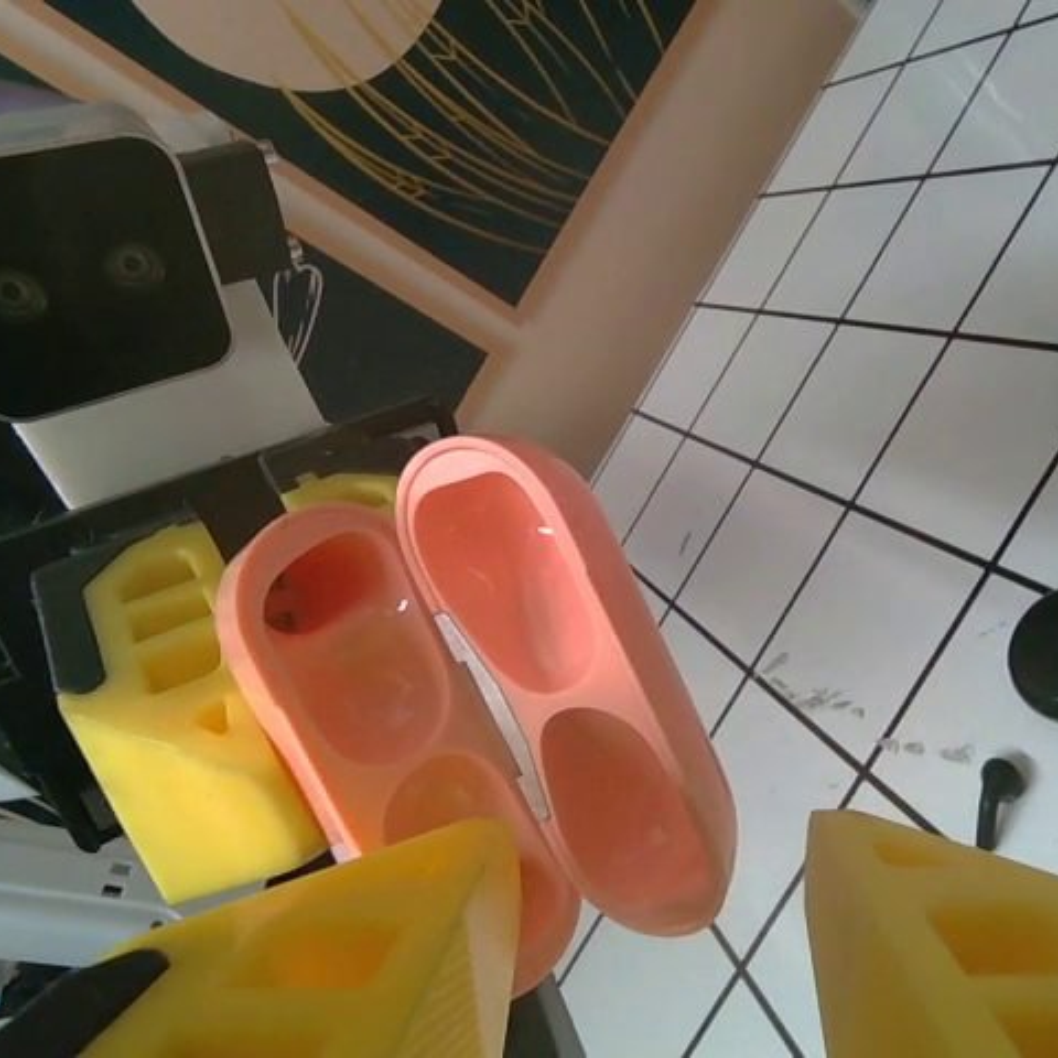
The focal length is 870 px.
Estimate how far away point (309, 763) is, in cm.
9.3
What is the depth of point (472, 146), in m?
0.678
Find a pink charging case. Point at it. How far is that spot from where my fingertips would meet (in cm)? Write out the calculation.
Where the fingertips would meet: at (662, 859), depth ≈ 9.3 cm
Pink charging case: at (446, 666), depth ≈ 10.2 cm
Ahead = object depth − fingertip depth = 10.2 − 9.3 = 0.9 cm
Right of the fingertips ≈ -2.5 cm
Down from the fingertips ≈ -1.9 cm
Straight-line distance = √(ahead² + right² + down²) = √(0.9² + (-2.5)² + (-1.9)²) = 3.3 cm
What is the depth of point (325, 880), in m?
0.074
